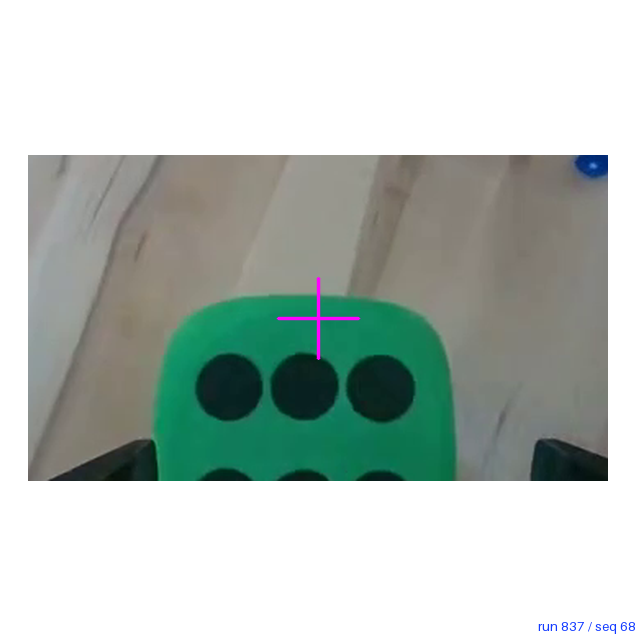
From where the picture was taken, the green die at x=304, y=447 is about 0.128 metres away.
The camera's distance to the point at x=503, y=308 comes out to 0.219 metres.
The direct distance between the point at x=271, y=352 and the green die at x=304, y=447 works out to 0.025 metres.
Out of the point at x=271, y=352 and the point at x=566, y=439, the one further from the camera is the point at x=566, y=439.
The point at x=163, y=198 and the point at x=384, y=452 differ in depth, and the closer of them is the point at x=384, y=452.
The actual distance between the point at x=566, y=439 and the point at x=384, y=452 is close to 0.114 metres.
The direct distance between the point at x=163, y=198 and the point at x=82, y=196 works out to 0.035 metres.
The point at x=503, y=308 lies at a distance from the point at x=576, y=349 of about 0.033 metres.
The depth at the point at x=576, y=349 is 0.215 metres.
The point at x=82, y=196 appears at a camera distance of 0.231 metres.
